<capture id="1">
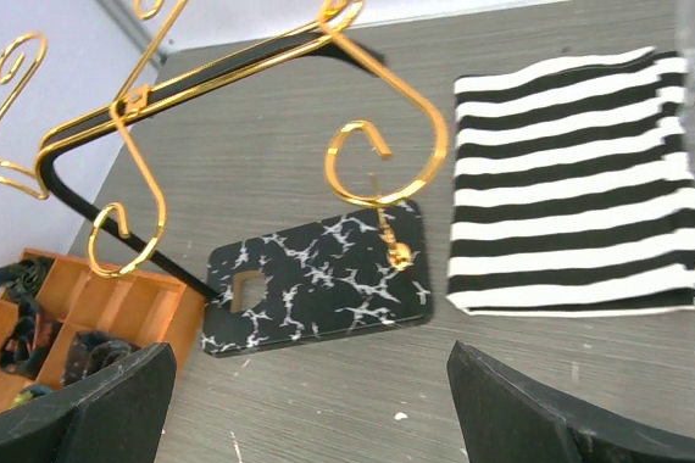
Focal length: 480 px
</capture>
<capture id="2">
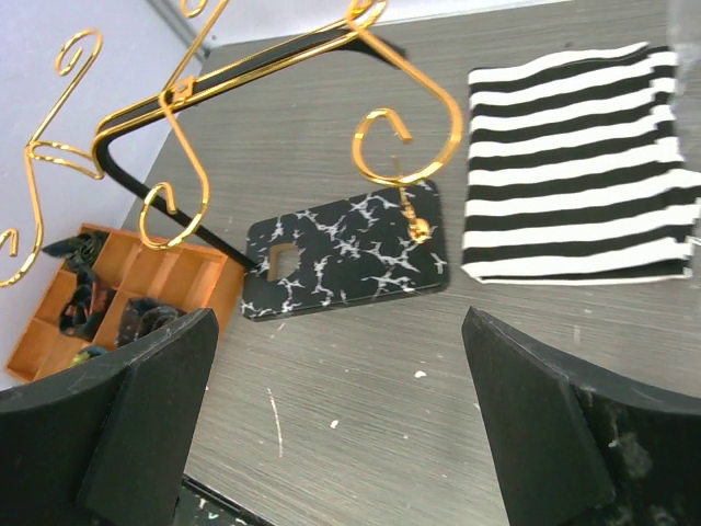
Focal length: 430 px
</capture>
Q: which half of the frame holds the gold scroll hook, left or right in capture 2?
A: left
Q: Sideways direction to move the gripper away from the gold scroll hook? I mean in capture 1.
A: right
